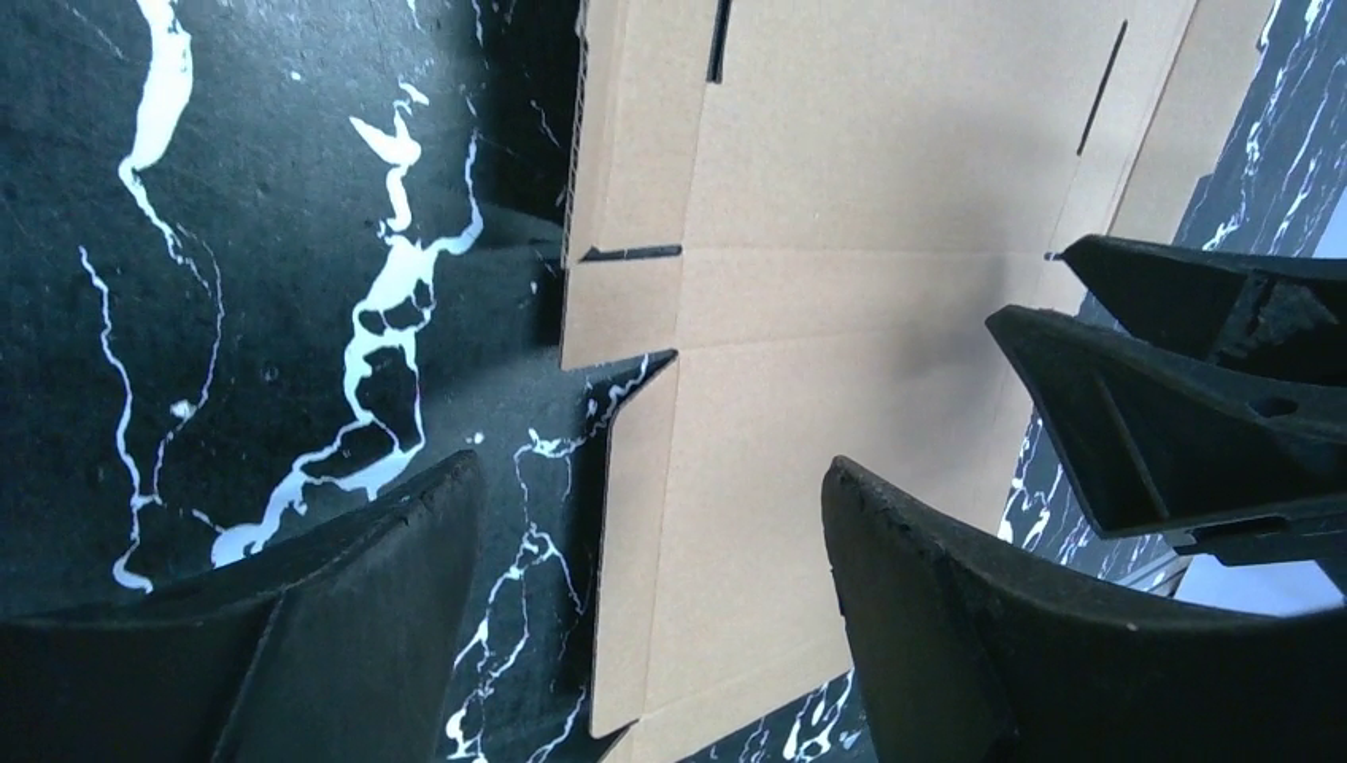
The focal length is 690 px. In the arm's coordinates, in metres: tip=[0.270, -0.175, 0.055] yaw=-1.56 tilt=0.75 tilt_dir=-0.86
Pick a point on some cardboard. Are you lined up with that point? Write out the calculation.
Cardboard: pixel (825, 199)
Where the gripper would land, going straight down: (562, 404)
Offset right in the picture ~ 0.090 m
Offset up in the picture ~ 0.044 m
Picture right, in the arm's axes = (cos(yaw), sin(yaw)) = (cos(-1.56), sin(-1.56)) = (0.011, -1.000)
Picture up, in the arm's axes = (-sin(yaw), cos(yaw)) = (1.000, 0.011)
Move = offset right * picture right + offset up * picture up = 0.090 * (0.011, -1.000) + 0.044 * (1.000, 0.011) = (0.045, -0.090) m
Goal = tip + move = (0.270, -0.175) + (0.045, -0.090) = (0.315, -0.265) m
Length of the move = sqrt(0.045**2 + (-0.090)**2) = 0.101 m
Lined up (within 0.02 m)? 0.101 >= 0.02, so no
